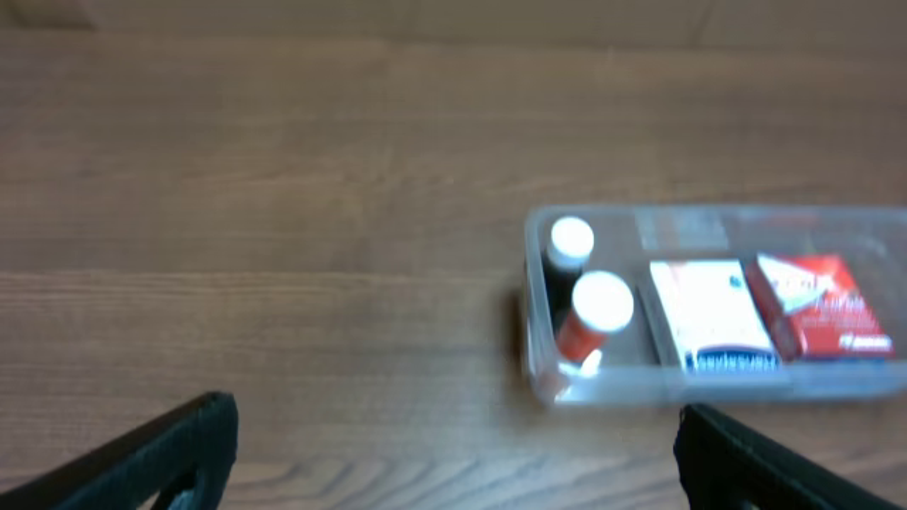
1. How far must you still advance to be level with the white cap @ (x=603, y=296) (inches)? Just the number.
6.1
2. How far must you still advance to be level with the red pack @ (x=824, y=326) (inches)? Just the number.
8.3
3. Give me the side offset to the red pack @ (x=824, y=326), measured from the fingertips. Use inches. Just the number. Use signs: + is right.
10.8
4. does the gripper need to shift right to line up with the white cap @ (x=603, y=296)
Answer yes or no.
yes
